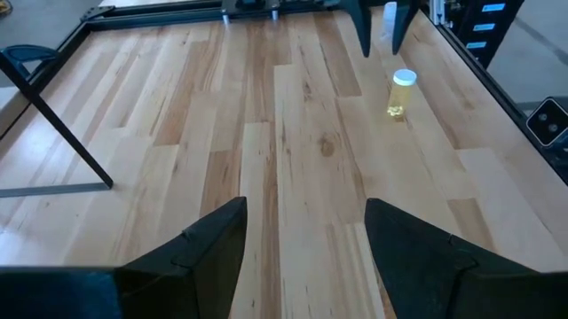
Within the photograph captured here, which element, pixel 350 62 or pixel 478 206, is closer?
pixel 478 206

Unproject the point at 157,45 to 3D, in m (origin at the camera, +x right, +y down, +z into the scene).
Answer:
(-0.261, -0.237, 0.580)

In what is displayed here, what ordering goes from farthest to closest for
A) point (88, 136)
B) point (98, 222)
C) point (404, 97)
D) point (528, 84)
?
1. point (528, 84)
2. point (88, 136)
3. point (404, 97)
4. point (98, 222)

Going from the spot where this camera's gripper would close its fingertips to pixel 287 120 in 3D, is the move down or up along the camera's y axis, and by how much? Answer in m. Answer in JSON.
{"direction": "up", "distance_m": 0.079}

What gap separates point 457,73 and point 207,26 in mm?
500

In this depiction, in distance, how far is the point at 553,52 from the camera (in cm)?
193.2

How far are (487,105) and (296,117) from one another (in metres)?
0.270

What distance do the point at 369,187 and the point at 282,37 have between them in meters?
0.376

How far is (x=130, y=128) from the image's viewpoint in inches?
16.65

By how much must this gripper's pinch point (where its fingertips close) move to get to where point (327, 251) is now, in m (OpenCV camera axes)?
(0.032, 0.069, 0.175)

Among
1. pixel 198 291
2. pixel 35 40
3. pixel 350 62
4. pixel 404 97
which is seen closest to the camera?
pixel 198 291

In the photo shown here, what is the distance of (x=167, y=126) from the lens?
0.419 meters

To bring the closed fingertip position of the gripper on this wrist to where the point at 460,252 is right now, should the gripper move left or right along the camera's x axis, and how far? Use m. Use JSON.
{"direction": "right", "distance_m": 0.030}

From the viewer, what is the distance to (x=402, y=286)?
0.081m

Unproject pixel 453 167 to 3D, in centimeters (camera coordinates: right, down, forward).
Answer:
(19.8, 0.6, 33.8)

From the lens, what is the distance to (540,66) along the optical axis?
1855mm

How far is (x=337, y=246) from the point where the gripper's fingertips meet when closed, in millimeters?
193

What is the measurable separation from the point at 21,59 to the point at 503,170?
789 millimetres

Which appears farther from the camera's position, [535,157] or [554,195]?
[535,157]

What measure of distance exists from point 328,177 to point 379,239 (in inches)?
9.73

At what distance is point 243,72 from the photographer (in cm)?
49.7

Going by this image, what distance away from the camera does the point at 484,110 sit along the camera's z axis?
0.396 metres

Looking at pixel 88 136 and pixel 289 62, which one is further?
pixel 289 62

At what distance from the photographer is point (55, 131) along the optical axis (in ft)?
1.403

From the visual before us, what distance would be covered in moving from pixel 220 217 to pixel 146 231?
0.879ft

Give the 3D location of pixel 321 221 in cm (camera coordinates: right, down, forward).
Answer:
(3.8, 6.3, 30.6)

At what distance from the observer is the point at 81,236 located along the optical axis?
12.31 inches
